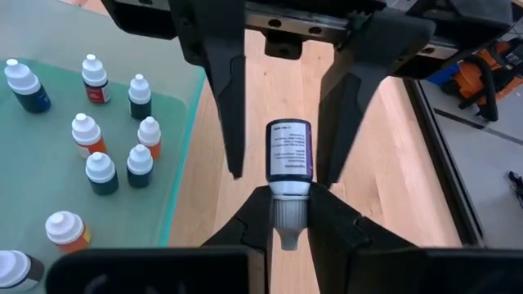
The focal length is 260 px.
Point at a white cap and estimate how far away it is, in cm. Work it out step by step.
Location: (100, 171)
Edges: (88, 157), (110, 179)
Size in the image = sqrt((110 - 88)^2 + (179 - 157)^2) = 31 px
Actual size: about 2.2 cm
Depth = focal length * actual size / size in the image = 260 * 2.2 / 31 = 18.5 cm
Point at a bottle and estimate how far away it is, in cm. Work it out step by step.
Location: (24, 84)
Edges: (9, 59), (42, 111)
Size in the image = sqrt((42 - 9)^2 + (111 - 59)^2) = 62 px
Actual size: about 4.7 cm
Depth = focal length * actual size / size in the image = 260 * 4.7 / 62 = 19.7 cm
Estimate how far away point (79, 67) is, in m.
0.255
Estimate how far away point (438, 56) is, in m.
0.146
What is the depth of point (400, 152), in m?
0.370
